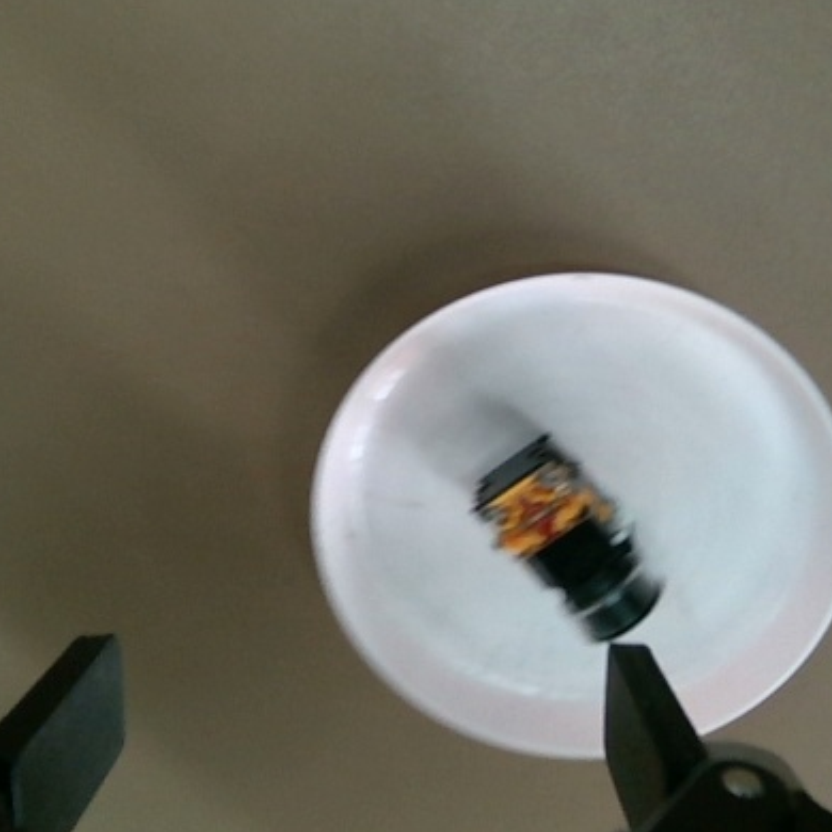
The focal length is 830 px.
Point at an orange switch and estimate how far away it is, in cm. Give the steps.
Pixel: (560, 534)
Opposite edges: (499, 468), (647, 616)
Apparent size = √((647 - 499)² + (616 - 468)²) = 209 px
True size ≈ 6.9 cm
Depth = focal length · true size / apparent size = 830 · 6.9 / 209 = 27.4 cm
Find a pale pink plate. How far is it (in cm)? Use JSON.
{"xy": [717, 423], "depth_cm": 28.2}
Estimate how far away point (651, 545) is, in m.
0.299
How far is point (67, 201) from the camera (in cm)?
29.5
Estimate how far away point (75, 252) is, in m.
0.300
